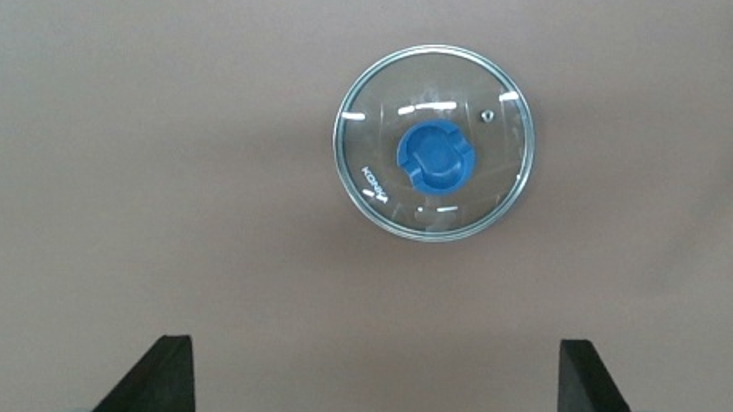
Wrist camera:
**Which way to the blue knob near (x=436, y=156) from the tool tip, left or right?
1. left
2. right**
2

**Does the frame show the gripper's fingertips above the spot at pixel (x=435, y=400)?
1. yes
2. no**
1

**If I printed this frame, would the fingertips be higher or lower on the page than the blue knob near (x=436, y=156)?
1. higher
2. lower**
2

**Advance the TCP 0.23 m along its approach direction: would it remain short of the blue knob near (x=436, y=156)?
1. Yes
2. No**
1

